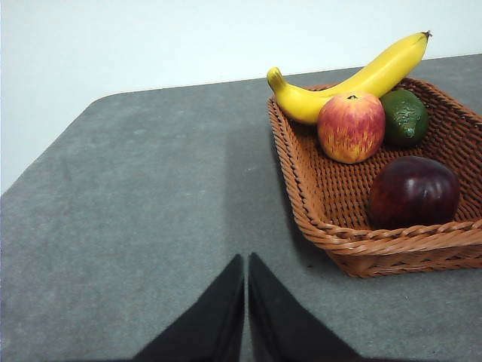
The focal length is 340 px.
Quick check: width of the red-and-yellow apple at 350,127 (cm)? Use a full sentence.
The real-world width of the red-and-yellow apple at 350,127 is close to 6.7 cm.
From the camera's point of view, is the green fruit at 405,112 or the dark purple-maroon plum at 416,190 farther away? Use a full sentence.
Of the two, the dark purple-maroon plum at 416,190 and the green fruit at 405,112, the farther is the green fruit.
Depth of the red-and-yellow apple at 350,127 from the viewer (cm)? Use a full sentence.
The distance from the camera to the red-and-yellow apple at 350,127 is 33.8 cm.
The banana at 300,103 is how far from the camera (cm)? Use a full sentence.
The range from the camera to the banana at 300,103 is 38.7 cm.
